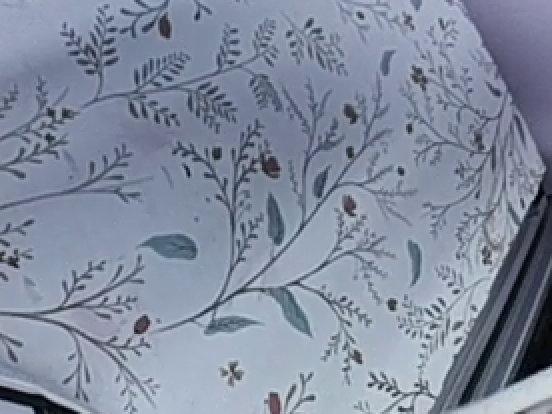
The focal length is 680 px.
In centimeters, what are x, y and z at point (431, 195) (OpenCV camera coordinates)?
(9.6, -0.7, 41.4)

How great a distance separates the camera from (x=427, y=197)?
41.2cm

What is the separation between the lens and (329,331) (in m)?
0.313

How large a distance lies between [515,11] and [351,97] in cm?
27.9

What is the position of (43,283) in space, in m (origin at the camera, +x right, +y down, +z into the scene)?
(-0.077, 0.026, 0.218)

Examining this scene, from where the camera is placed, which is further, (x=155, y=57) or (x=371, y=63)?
(x=371, y=63)

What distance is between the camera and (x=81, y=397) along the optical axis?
21.7cm

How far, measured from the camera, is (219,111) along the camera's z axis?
302 mm

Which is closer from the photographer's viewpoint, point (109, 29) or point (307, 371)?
point (109, 29)

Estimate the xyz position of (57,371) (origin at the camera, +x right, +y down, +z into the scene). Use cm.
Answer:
(-7.2, 5.5, 21.3)

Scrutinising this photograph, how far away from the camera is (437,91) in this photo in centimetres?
46.2

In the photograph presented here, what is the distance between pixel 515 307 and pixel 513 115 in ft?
0.598

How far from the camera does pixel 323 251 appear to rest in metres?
0.326

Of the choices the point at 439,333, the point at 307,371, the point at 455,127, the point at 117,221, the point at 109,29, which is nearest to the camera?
the point at 117,221

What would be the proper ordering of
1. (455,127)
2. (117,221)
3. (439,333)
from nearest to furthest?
(117,221)
(439,333)
(455,127)

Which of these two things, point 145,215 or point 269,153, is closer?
point 145,215

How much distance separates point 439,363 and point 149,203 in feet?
0.655

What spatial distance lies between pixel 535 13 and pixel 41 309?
0.507 m

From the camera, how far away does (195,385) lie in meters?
0.252

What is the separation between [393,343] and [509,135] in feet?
0.873

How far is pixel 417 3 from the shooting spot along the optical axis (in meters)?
0.485

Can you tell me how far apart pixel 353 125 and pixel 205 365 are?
0.174 meters

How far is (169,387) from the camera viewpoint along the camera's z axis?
0.797 ft
